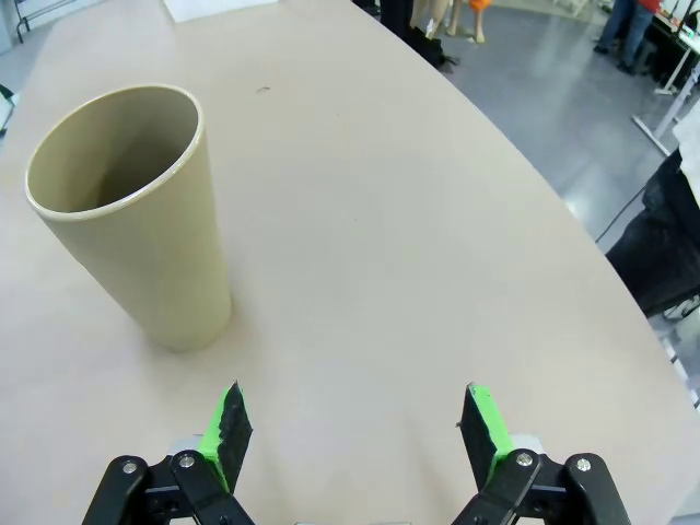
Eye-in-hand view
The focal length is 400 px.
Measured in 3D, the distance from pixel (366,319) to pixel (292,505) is 0.137 metres.
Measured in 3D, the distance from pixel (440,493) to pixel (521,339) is 0.132 metres.
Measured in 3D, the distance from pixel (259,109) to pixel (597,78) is 3.410 metres.
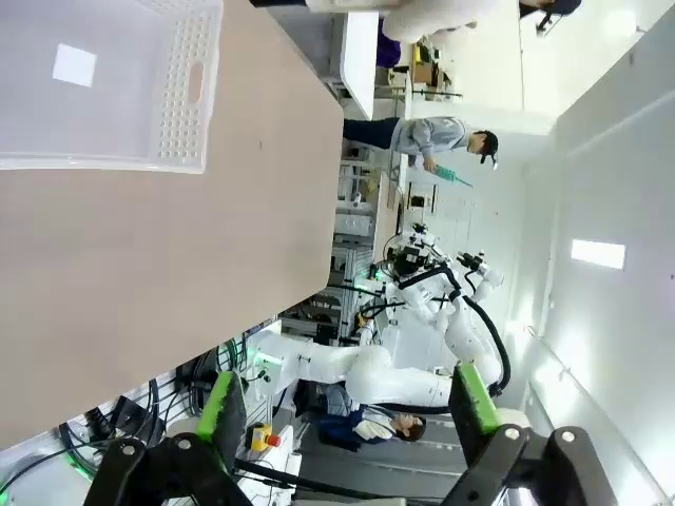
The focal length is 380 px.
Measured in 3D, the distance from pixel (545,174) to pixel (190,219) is 4.349 metres.
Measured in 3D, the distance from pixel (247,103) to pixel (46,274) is 0.442 metres.
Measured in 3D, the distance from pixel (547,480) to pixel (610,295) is 2.930 metres.
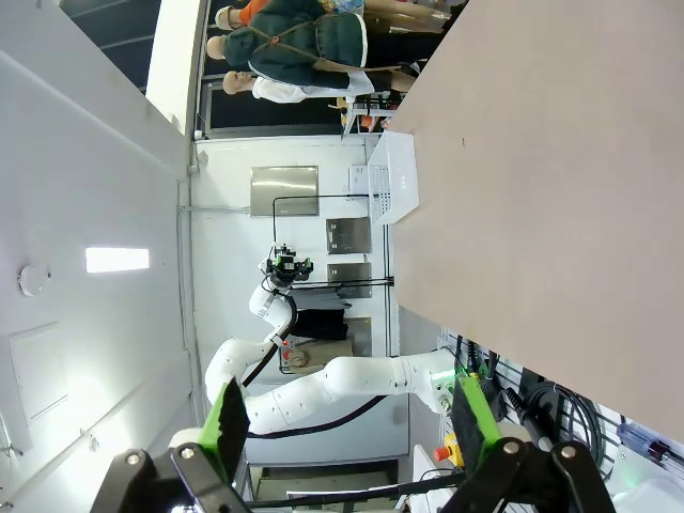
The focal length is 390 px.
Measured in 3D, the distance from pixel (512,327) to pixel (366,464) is 4.677 metres.
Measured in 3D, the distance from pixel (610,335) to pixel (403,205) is 0.665 metres.
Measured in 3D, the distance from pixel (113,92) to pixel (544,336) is 2.943 metres.
